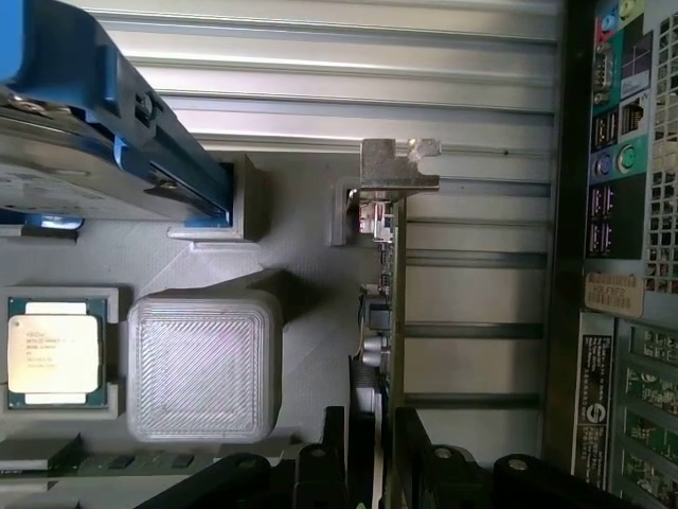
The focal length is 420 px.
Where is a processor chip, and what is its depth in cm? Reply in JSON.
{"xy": [53, 349], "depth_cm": 19.5}
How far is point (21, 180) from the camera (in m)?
0.115
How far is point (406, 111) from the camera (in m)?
0.224
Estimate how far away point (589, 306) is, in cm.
20.7
